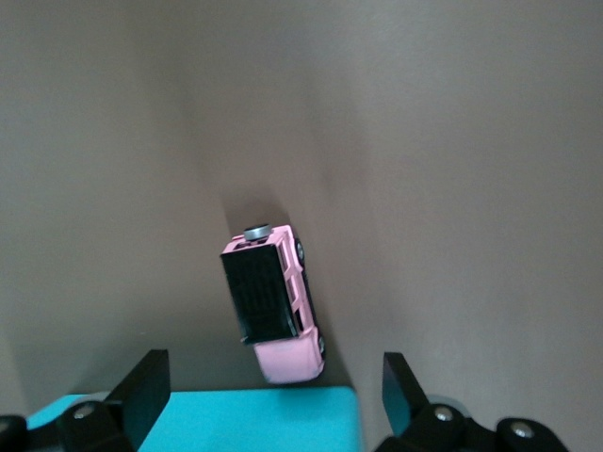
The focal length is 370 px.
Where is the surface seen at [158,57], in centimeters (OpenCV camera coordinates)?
(-11.6, -13.5, 28.8)

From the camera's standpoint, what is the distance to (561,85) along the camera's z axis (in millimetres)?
243

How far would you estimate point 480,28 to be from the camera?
0.805 feet

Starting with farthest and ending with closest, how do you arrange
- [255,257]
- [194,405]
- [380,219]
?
[194,405], [380,219], [255,257]

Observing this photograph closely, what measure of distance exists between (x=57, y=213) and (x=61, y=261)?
1.77 inches

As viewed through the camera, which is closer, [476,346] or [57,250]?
[476,346]

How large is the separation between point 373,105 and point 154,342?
0.911ft

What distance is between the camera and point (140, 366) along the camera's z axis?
0.132 m

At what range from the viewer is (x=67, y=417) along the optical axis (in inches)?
4.04

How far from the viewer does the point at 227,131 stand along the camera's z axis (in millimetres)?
288

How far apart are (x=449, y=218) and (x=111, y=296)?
0.980 feet

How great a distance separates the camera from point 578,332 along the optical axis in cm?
26.6

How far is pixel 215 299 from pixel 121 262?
9.3 centimetres

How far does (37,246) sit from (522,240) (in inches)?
16.33

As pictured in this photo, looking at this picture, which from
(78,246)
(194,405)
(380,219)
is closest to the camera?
(380,219)

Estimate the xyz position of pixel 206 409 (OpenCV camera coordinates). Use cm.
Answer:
(-7.9, 14.8, 29.5)

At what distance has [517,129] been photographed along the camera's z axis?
251 mm

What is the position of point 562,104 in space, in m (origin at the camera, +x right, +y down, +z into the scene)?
(0.175, -0.083, 0.244)

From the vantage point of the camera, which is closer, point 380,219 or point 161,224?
point 380,219

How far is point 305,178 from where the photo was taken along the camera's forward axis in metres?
0.283

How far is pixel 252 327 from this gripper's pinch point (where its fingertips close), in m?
0.098

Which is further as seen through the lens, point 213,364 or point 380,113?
point 213,364

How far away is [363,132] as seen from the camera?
270mm

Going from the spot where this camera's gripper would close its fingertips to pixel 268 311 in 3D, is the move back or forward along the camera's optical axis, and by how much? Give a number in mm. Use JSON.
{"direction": "forward", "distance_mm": 89}

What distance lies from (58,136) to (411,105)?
0.972 ft

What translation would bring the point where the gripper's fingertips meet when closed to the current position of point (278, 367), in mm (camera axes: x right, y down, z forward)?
(-8, 46, 109)

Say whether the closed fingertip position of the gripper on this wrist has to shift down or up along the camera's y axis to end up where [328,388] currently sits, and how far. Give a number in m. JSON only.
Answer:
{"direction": "down", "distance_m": 0.075}
